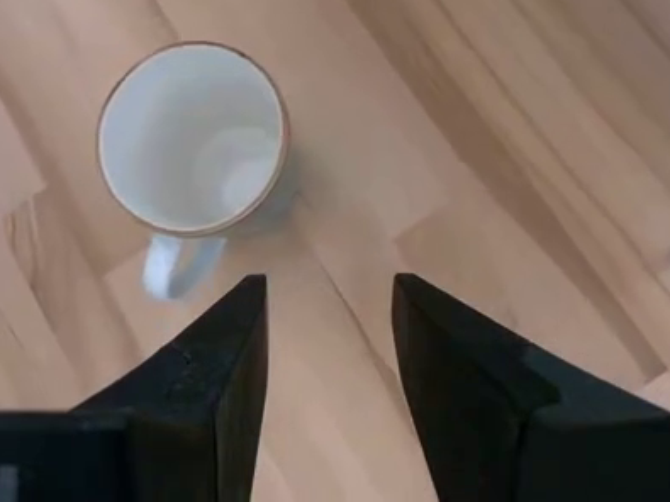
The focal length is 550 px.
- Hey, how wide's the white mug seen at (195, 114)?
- 9.1 cm.
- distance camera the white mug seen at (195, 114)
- 31.0 cm.
